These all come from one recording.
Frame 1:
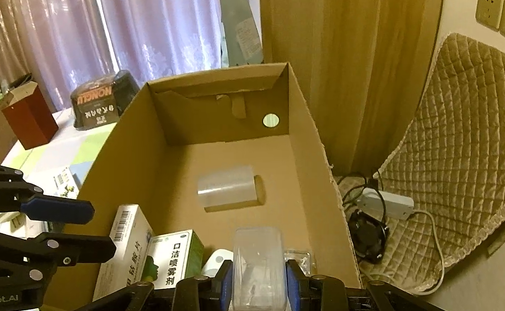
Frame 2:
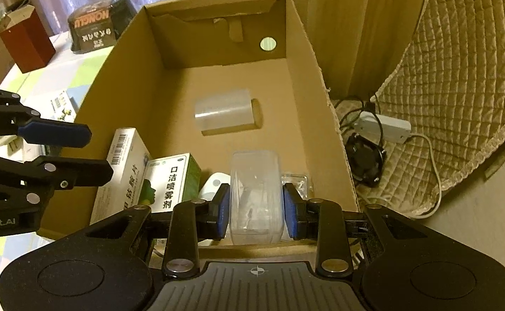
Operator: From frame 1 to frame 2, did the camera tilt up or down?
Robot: down
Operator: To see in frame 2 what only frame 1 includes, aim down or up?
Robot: up
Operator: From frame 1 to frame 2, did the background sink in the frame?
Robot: no
